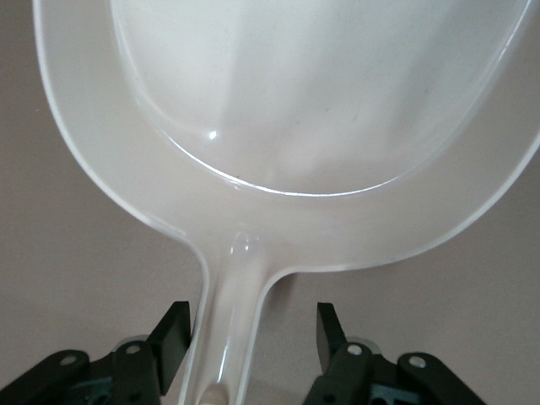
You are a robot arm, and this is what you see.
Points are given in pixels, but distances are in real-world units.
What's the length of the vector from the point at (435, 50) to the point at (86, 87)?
approx. 17.2 centimetres
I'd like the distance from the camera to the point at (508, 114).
approx. 13.6 centimetres
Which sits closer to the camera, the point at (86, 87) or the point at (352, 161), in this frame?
the point at (86, 87)
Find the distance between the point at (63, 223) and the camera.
approx. 22.8 centimetres
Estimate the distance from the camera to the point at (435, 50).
approx. 16.3 centimetres
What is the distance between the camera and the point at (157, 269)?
approx. 23.1 centimetres
